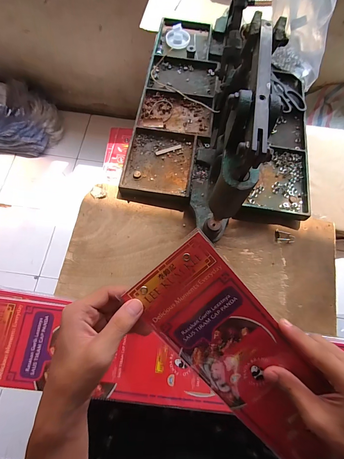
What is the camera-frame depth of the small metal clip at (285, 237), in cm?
45.2
